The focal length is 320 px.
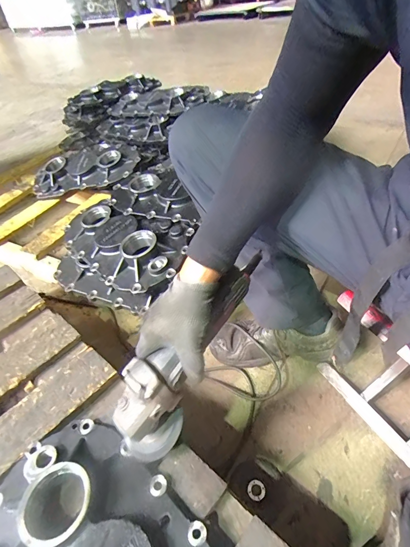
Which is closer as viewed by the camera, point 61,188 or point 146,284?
point 146,284

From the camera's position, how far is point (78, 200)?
1.187 meters

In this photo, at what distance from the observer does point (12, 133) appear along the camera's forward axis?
2.076 meters

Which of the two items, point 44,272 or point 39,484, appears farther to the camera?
point 44,272

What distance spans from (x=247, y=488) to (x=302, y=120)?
552 mm

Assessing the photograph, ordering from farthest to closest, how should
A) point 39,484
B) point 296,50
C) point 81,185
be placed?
point 81,185 → point 39,484 → point 296,50

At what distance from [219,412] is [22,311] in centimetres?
46.4

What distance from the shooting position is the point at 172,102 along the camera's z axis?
1.229 metres

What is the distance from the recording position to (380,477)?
1.729 feet

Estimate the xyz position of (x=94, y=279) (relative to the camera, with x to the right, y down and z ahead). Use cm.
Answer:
(-26.7, 1.4, 77.4)

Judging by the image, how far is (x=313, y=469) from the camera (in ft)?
1.781

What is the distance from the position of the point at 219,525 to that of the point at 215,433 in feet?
0.656

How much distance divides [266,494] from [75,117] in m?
1.532

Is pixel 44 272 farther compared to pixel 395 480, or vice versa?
pixel 44 272

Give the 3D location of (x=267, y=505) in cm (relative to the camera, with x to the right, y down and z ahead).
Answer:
(9.9, 36.7, 50.9)

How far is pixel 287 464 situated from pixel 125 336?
46.3cm

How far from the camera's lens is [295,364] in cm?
68.8

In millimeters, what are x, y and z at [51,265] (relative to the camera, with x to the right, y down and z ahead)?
(-430, -23, 901)

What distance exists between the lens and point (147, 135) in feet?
4.070

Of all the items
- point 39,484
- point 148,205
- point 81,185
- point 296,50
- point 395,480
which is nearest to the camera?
point 296,50

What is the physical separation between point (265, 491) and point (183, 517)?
194 millimetres

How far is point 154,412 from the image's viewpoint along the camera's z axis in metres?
0.404

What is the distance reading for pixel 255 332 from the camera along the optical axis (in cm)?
67.1
